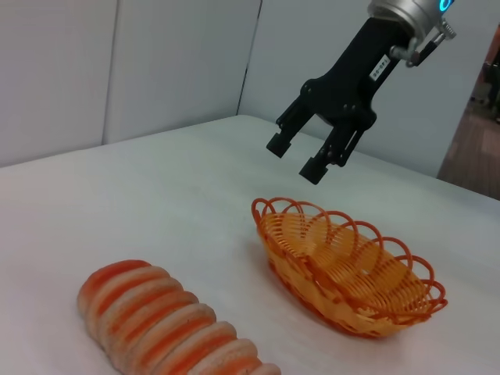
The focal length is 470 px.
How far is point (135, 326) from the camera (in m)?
0.258
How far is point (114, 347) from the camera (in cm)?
25.8
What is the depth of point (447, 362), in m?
0.344
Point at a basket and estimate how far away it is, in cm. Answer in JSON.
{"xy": [344, 270], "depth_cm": 41.1}
